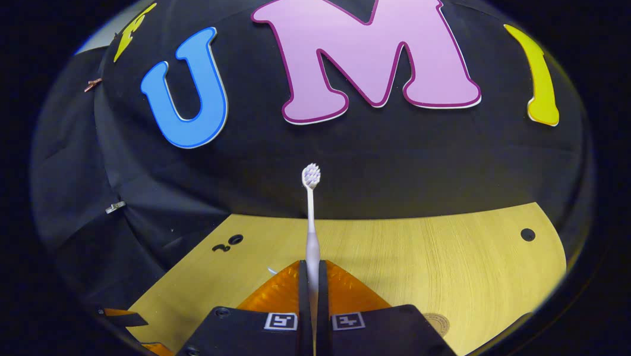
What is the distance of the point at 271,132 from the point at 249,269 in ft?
1.20

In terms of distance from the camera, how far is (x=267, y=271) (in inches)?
15.16

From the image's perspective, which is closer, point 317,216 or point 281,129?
point 281,129

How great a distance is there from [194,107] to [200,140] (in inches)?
3.65

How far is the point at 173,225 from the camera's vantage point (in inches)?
23.75

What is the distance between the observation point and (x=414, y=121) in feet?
0.96

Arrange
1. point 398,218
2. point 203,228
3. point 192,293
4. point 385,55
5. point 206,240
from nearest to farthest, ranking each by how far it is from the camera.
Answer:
1. point 385,55
2. point 192,293
3. point 398,218
4. point 206,240
5. point 203,228

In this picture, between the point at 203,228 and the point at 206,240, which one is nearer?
the point at 206,240

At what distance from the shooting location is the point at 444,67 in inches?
8.41

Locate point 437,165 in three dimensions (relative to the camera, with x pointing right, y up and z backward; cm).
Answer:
(25.1, 3.0, -33.6)

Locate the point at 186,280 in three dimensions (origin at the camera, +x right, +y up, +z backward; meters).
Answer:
(-0.338, -0.309, -0.349)

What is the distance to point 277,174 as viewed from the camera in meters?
0.43

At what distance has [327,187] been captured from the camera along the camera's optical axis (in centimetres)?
44.0

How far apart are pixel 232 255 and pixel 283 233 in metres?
0.17

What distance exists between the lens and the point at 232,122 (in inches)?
13.79

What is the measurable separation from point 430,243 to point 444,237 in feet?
0.14

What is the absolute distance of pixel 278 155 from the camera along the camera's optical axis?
39.4cm
